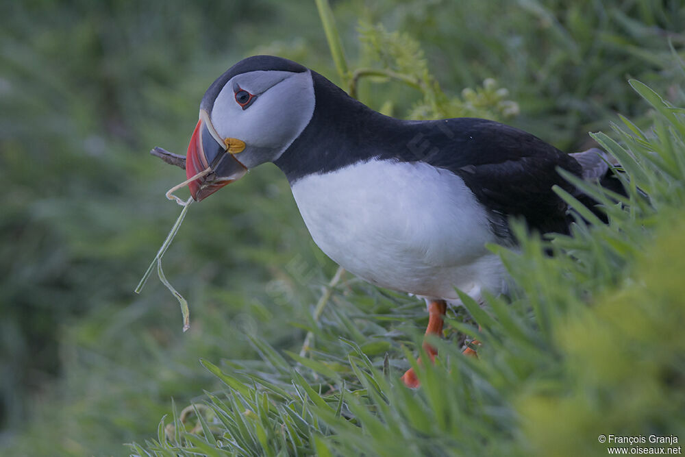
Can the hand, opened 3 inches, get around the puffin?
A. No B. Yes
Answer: A. No
